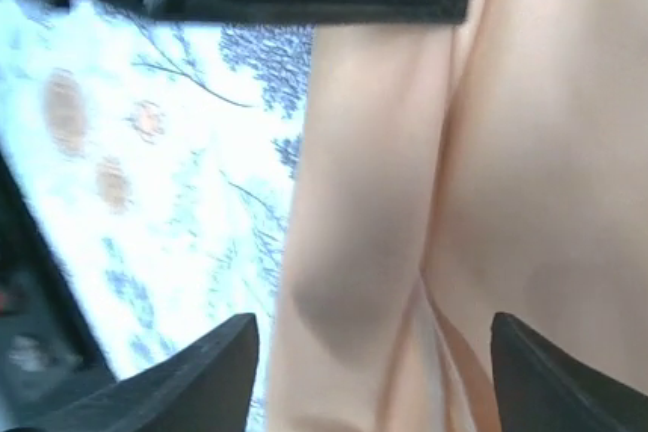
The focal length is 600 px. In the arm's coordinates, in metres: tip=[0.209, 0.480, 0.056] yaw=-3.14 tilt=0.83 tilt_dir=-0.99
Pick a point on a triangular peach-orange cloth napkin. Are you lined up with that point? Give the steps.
Triangular peach-orange cloth napkin: at (614, 162)
Going straight down, the gripper lands at: (427, 297)
Gap right in the image ≈ 0.049 m
Gap up in the image ≈ 0.041 m
Image right, in the arm's axes = (cos(yaw), sin(yaw)) = (cos(-3.14), sin(-3.14)) = (-1.000, -0.002)
Image up, in the arm's axes = (-sin(yaw), cos(yaw)) = (0.002, -1.000)
Move = gap right · image right + gap up · image up = 0.049 · (-1.000, -0.002) + 0.041 · (0.002, -1.000) = (-0.049, -0.041) m
Target = tip + move = (0.209, 0.480) + (-0.049, -0.041) = (0.160, 0.439) m
Length of the move = √((-0.049)² + (-0.041)²) = 0.064 m
Lined up (within 0.02 m)? 0.064 ≥ 0.02, so no
